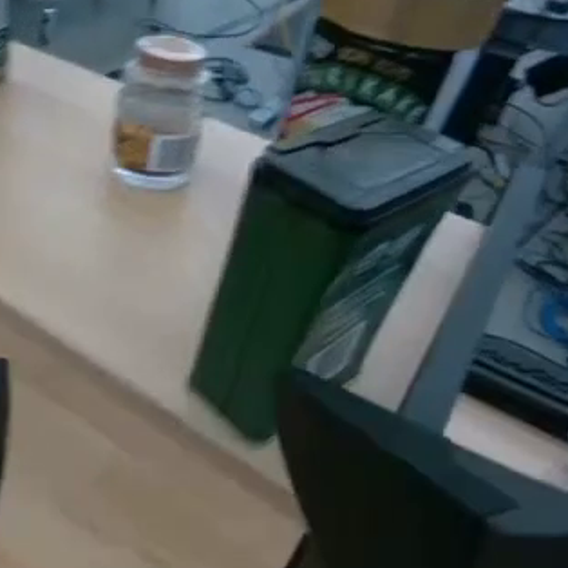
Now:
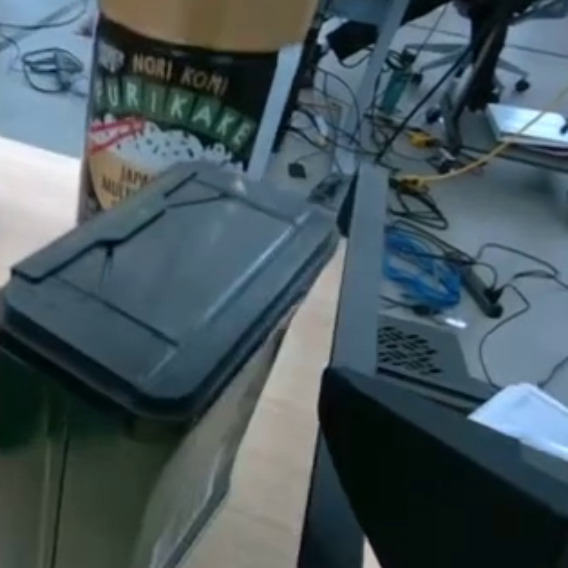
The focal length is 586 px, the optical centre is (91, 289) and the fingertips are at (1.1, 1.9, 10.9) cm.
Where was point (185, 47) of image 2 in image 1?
[384, 43]
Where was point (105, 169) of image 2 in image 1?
[300, 131]
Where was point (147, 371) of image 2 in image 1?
[344, 197]
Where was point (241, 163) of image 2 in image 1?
[412, 125]
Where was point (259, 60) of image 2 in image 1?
[439, 56]
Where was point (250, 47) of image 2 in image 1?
[434, 46]
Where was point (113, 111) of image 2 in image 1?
[315, 88]
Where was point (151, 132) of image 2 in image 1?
[342, 106]
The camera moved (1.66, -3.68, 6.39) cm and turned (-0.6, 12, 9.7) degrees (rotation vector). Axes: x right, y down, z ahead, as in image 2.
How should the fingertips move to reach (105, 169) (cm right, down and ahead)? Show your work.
In image 1: (300, 131)
Lens distortion: small
Without the rotation = (300, 131) rotated by (0.6, -12, -9.7) degrees = (142, 110)
Shift in y = 110 - 169 = -59 px
Pixels from centre = 110 - 289 = -179 px
Depth = (focal length * move down - pixels from centre * move ahead) / shift = (586 * (-3.68) - (-179) * 6.39) / (-59) = (-2156.48 - (-1143.81)) / (-59) = -1012.67 / (-59) = 17.2 cm
Right of the camera = (x - centre x) * depth / focal length = (105 - 91) * 17.2 / 586 = 0.4 cm
Down from the camera = (y - centre y) * depth / focal length = (169 - 289) * 17.2 / 586 = -3.5 cm
From the fingertips = (right, down, depth) - fingertips = (0.4, -3.5, 17.2) - (1.1, 1.9, 10.9) = (-0.7, -5.4, 6.3) cm
Between the fingers? no
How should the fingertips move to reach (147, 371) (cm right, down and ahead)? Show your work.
In image 1: (344, 197)
Lens distortion: small
Without the rotation = (344, 197) rotated by (0.6, -12, -9.7) degrees = (192, 168)
Shift in y = 168 - 371 = -203 px
Pixels from centre = 168 - 289 = -121 px
Depth = (focal length * move down - pixels from centre * move ahead) / shift = (586 * (-3.68) - (-121) * 6.39) / (-203) = (-2156.48 - (-773.19)) / (-203) = -1383.29 / (-203) = 6.8 cm
Right of the camera = (x - centre x) * depth / focal length = (147 - 91) * 6.8 / 586 = 0.6 cm
Down from the camera = (y - centre y) * depth / focal length = (371 - 289) * 6.8 / 586 = 1.0 cm
From the fingertips = (right, down, depth) - fingertips = (0.6, 1.0, 6.8) - (1.1, 1.9, 10.9) = (-0.5, -0.9, -4.1) cm
Between the fingers? no
